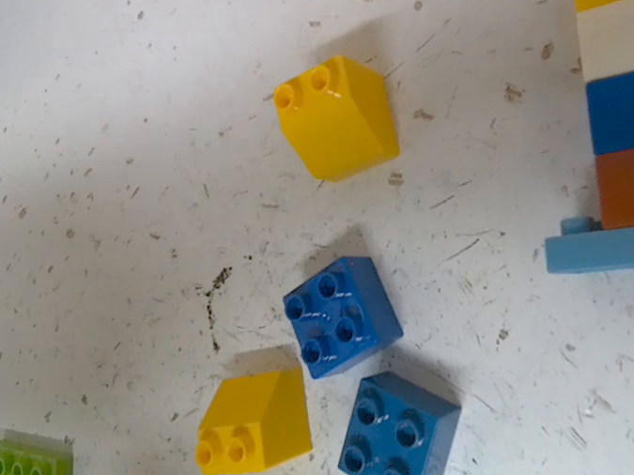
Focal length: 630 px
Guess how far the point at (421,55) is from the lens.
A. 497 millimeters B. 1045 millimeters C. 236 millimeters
C. 236 millimeters
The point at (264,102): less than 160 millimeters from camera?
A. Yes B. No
B. No
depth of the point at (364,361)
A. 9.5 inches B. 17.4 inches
A. 9.5 inches
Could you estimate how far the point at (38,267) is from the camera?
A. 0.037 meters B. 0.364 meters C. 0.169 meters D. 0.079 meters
B. 0.364 meters
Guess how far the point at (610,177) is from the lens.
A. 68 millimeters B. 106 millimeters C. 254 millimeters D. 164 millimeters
D. 164 millimeters
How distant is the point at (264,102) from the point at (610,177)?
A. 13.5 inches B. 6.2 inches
B. 6.2 inches
